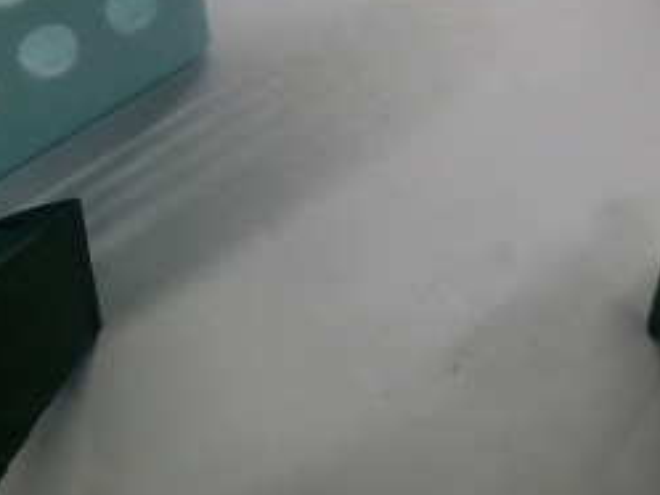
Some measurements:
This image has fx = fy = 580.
**Question:** Point 536,41 or point 441,361, farther from camera?
**Answer:** point 536,41

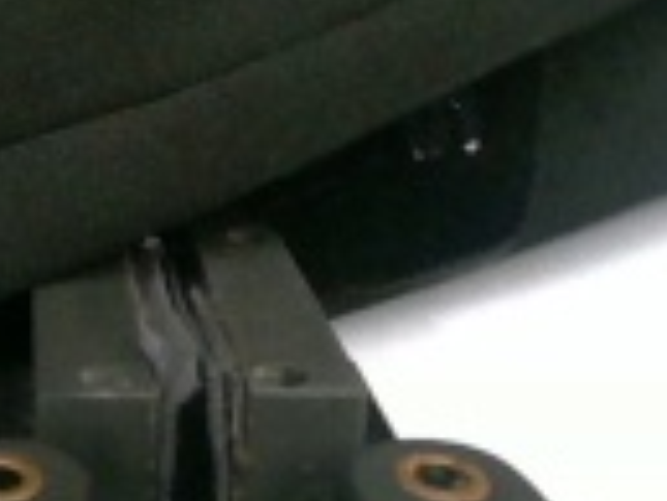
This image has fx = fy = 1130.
**Question:** Point 457,188 or point 100,193, farther from camera?
**Answer:** point 457,188

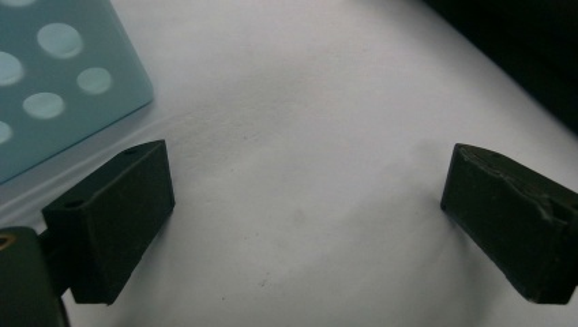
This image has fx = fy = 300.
**Question:** Point 522,87 or point 151,229, farther from camera?
**Answer:** point 522,87

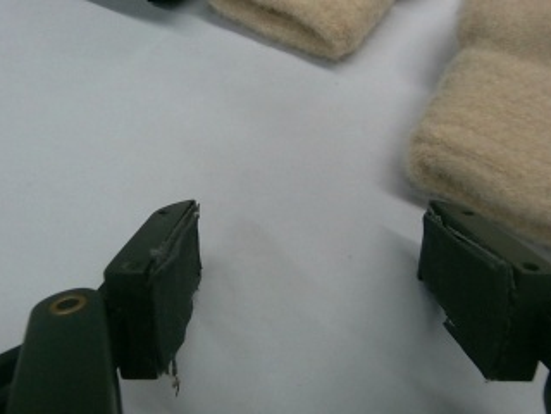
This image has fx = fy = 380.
**Question:** Point 529,364 or point 319,106, farther from camera?
**Answer:** point 319,106

